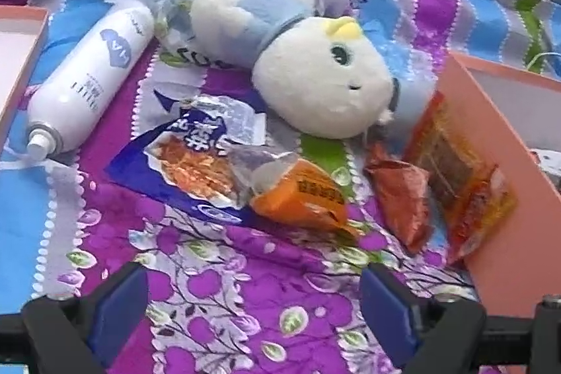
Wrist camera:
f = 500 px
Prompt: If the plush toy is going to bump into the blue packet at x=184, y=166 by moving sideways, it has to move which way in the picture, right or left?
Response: Left

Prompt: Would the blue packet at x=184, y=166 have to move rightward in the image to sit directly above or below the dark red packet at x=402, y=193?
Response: Yes

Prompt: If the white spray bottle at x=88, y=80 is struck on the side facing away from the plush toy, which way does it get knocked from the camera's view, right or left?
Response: Right

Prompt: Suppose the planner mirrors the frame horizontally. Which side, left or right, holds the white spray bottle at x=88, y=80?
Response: Right

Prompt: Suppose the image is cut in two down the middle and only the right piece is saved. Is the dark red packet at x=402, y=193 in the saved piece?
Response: Yes

